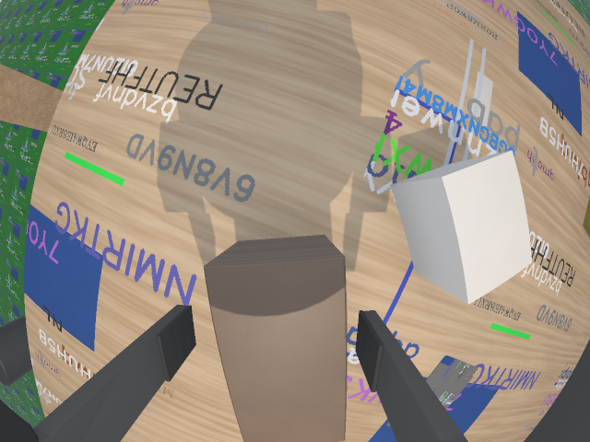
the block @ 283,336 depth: 4 inches.
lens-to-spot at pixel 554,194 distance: 6 inches.
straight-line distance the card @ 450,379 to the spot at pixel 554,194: 8 inches.
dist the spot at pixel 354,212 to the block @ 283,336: 4 inches.
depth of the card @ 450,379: 7 inches.
